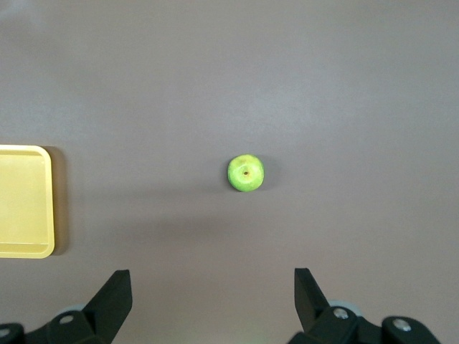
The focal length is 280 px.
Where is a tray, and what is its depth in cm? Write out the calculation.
Position in the image: (26, 182)
Opposite edges: (27, 145), (27, 257)
Size in the image = 257 - 145 = 112 px
Real size ≈ 26.2 cm
Depth = focal length * real size / size in the image = 280 * 26.2 / 112 = 65.5 cm
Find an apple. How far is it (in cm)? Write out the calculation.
Position in the image: (246, 170)
Opposite edges: (245, 154), (245, 191)
Size in the image = 191 - 154 = 37 px
Real size ≈ 7.9 cm
Depth = focal length * real size / size in the image = 280 * 7.9 / 37 = 59.8 cm
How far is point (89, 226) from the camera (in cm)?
66.4
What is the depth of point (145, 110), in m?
0.63
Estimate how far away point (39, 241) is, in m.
0.66
